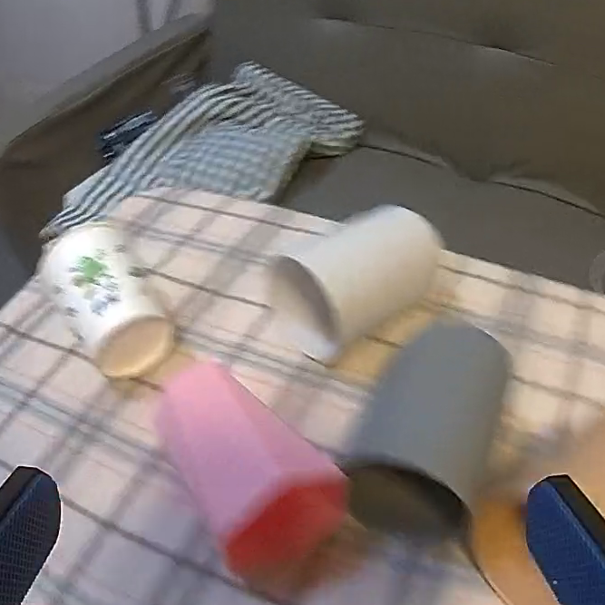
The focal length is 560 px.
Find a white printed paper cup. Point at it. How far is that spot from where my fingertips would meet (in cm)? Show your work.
Where the fingertips would meet: pixel (300, 467), depth: about 12.9 cm
White printed paper cup: pixel (108, 303), depth: about 31.2 cm
Forward = object depth - fingertip depth = 31.2 - 12.9 = 18.3 cm
Right of the fingertips: about -11.0 cm
Down from the fingertips: about -4.2 cm
Distance = sqrt(forward^2 + right^2 + down^2) = sqrt(18.3^2 + (-11.0)^2 + (-4.2)^2) = 21.8 cm
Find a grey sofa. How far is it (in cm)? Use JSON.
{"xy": [523, 49], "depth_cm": 78.2}
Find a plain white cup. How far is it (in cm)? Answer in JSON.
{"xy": [365, 276], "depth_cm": 32.4}
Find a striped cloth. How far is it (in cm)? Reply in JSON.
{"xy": [224, 140], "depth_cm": 86.8}
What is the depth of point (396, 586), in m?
0.25
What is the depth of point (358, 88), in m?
0.95
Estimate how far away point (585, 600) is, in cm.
7.6
